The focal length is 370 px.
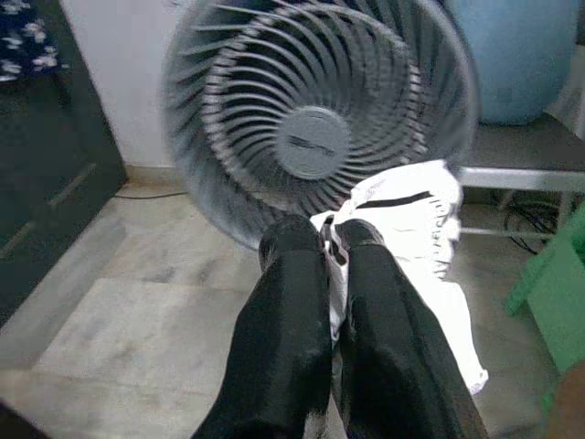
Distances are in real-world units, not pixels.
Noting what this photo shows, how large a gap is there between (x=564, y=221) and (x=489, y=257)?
21.0cm

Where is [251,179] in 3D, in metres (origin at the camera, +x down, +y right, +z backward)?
(-0.031, -0.037, -0.330)

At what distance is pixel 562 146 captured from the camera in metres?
0.795

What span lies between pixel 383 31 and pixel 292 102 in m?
0.081

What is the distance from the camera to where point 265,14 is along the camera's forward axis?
0.263m

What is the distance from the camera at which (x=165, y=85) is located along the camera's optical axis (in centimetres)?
29.1

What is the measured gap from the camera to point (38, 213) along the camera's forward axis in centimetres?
102.4

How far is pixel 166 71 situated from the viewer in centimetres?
28.5

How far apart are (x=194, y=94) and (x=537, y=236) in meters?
0.920

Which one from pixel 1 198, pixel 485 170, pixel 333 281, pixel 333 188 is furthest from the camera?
pixel 1 198

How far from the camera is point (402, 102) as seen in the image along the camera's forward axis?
0.280 meters

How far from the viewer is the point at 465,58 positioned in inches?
10.28

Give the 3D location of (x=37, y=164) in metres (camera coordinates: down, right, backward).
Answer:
(-0.139, -0.700, -1.010)

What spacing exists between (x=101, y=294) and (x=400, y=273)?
110.3 centimetres

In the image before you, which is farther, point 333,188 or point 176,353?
point 176,353

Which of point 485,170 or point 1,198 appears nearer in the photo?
point 485,170

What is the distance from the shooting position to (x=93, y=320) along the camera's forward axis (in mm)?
949

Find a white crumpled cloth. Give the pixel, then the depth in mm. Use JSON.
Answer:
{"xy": [416, 237], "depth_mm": 114}
